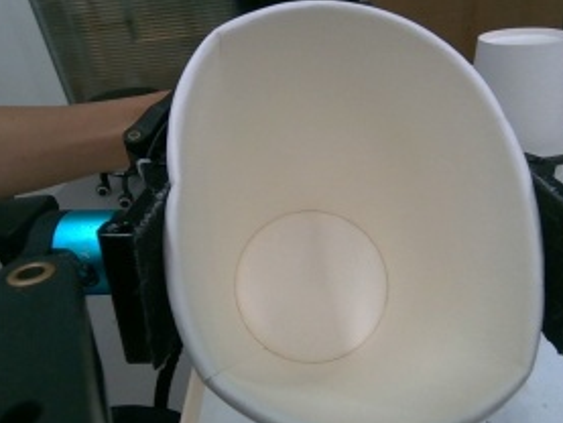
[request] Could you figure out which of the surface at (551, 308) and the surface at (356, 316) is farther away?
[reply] The surface at (356, 316).
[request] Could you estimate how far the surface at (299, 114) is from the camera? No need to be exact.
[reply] 0.12 meters.
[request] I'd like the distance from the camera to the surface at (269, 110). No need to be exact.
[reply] 0.11 meters.
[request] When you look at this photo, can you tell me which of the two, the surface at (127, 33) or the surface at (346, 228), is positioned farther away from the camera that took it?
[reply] The surface at (127, 33).
